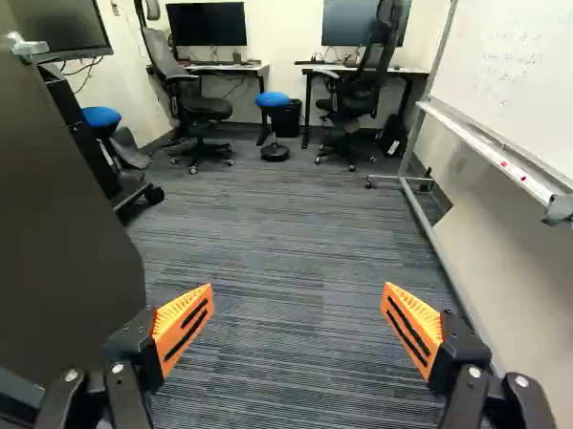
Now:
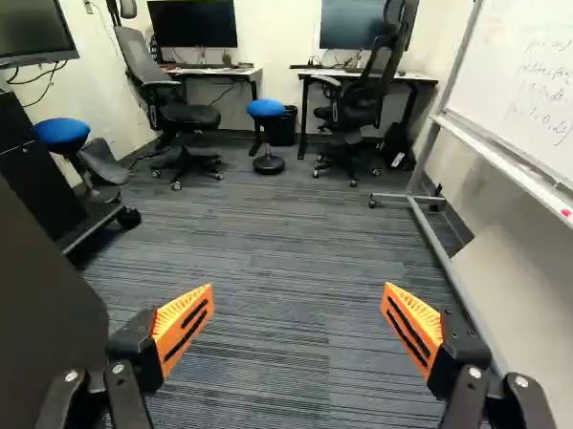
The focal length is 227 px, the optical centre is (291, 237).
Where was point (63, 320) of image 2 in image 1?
[117, 254]
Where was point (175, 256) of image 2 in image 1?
[195, 224]
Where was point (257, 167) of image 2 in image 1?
[265, 155]
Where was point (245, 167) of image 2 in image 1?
[253, 155]
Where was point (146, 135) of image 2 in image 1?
[164, 126]
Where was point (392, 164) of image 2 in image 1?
[388, 152]
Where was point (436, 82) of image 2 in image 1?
[427, 75]
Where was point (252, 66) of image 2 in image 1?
[259, 62]
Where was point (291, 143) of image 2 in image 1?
[295, 135]
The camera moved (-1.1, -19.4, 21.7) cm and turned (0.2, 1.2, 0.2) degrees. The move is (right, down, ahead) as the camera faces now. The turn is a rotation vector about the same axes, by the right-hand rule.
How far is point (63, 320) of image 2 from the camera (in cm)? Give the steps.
Same point in image 1: (117, 254)
Lens distortion: too large to triangulate
Depth by eye ≈ 72.7 cm
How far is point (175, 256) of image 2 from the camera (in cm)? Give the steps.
Same point in image 1: (195, 224)
Lens distortion: small
Corrected for the turn = (195, 224) rotated by (-0.2, -1.2, -0.2) degrees = (189, 225)
Shift in y = 225 − 256 = -31 px
Pixels from centre = 225 − 237 = -12 px
Depth = (focal length × move down − pixels from centre × move ahead) / shift = (227 × (-19.4) − (-12) × 21.7) / (-31) = (-4403.8 − (-260.4)) / (-31) = -4143.4 / (-31) = 133.7 cm
